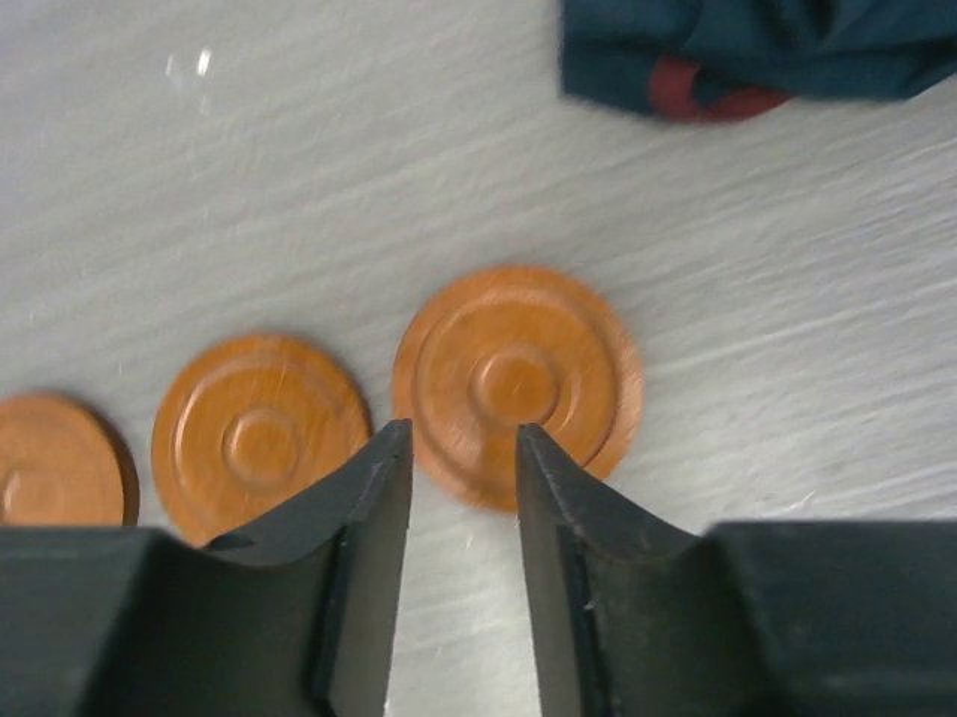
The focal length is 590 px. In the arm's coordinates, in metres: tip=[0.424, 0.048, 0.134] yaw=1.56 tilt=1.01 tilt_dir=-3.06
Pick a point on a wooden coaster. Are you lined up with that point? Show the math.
Wooden coaster: pixel (263, 414)
Spot straight below the gripper: (506, 438)
Gap right in the image ≈ -0.114 m
Gap up in the image ≈ 0.012 m
Image right, in the arm's axes = (cos(yaw), sin(yaw)) = (cos(1.56), sin(1.56)) = (0.011, 1.000)
Image up, in the arm's axes = (-sin(yaw), cos(yaw)) = (-1.000, 0.011)
Move = gap right × image right + gap up × image up = -0.114 × (0.011, 1.000) + 0.012 × (-1.000, 0.011) = (-0.013, -0.114) m
Goal = tip + move = (0.424, 0.048) + (-0.013, -0.114) = (0.411, -0.066) m
Distance to move = √((-0.013)² + (-0.114)²) = 0.115 m
Lined up (within 0.02 m)? 0.115 ≥ 0.02, so no
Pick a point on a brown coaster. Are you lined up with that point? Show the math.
Brown coaster: pixel (62, 471)
Spot straight below the gripper: (506, 438)
Gap right in the image ≈ -0.223 m
Gap up in the image ≈ -0.015 m
Image right, in the arm's axes = (cos(yaw), sin(yaw)) = (cos(1.56), sin(1.56)) = (0.011, 1.000)
Image up, in the arm's axes = (-sin(yaw), cos(yaw)) = (-1.000, 0.011)
Move = gap right × image right + gap up × image up = -0.223 × (0.011, 1.000) + (-0.015) × (-1.000, 0.011) = (0.013, -0.223) m
Goal = tip + move = (0.424, 0.048) + (0.013, -0.223) = (0.437, -0.175) m
Distance to move = √(0.013² + (-0.223)²) = 0.223 m
Lined up (within 0.02 m)? 0.223 ≥ 0.02, so no
